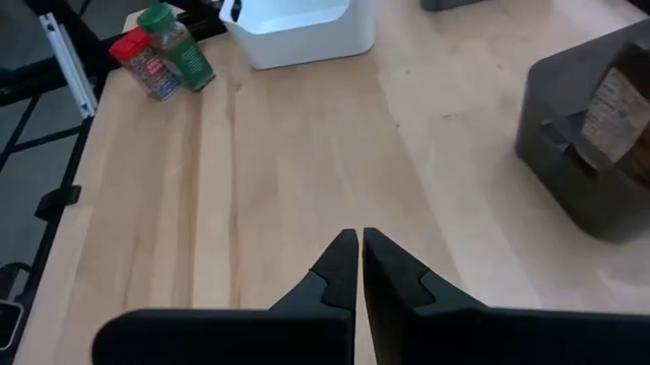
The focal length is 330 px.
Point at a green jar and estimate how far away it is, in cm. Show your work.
Position in the image: (175, 45)
Edges: (163, 57), (191, 35)
Span in pixels = √((191 − 163)² + (57 − 35)²) = 36 px
Actual span ≈ 4.6 cm
Distance from the camera = focal length × actual span ÷ span in pixels = 330 × 4.6 ÷ 36 = 42.2 cm
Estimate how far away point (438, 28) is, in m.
0.431
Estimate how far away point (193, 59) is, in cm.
44.5
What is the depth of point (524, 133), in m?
0.283
